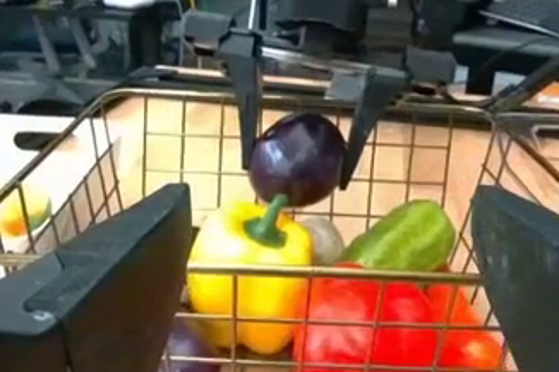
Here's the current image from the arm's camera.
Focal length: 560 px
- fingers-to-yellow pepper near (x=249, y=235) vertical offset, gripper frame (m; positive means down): 0.12
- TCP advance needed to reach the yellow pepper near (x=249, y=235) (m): 0.18
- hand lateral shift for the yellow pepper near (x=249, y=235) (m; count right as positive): -0.03
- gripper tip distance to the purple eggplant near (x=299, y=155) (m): 0.23
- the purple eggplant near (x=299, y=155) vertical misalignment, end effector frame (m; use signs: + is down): 0.09
